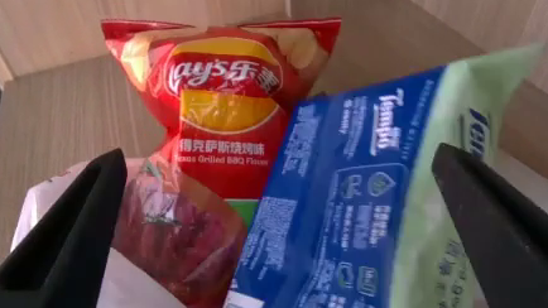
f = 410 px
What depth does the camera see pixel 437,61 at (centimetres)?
44.0 cm.

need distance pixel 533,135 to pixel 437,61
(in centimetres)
12.7 cm.

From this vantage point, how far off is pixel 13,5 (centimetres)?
41.6 cm.

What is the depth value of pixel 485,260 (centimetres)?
9.7 cm.

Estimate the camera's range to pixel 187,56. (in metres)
0.229 m.

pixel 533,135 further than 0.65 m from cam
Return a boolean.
False

